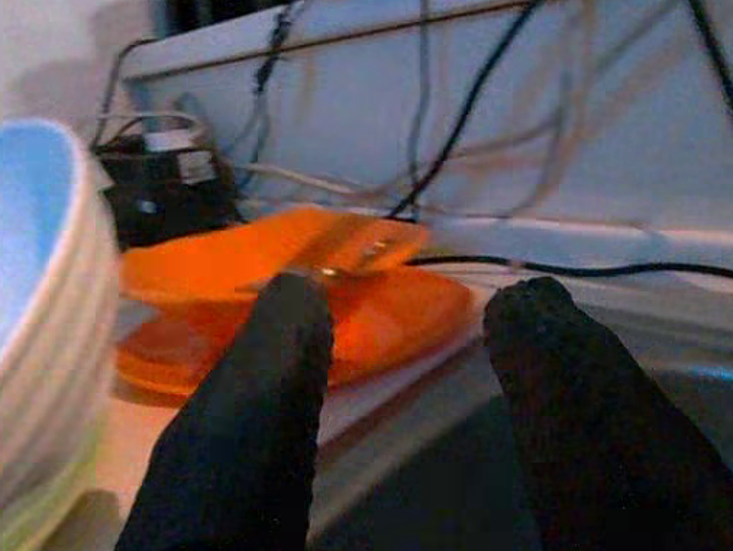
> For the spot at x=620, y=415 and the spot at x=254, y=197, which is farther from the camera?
The spot at x=254, y=197.
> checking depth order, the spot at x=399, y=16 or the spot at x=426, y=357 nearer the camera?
The spot at x=426, y=357.
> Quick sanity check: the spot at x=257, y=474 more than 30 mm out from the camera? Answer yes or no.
Yes.
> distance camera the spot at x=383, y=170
Approx. 524 mm.
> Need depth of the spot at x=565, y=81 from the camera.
Approx. 388 mm.
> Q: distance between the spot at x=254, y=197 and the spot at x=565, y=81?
Approx. 412 mm.
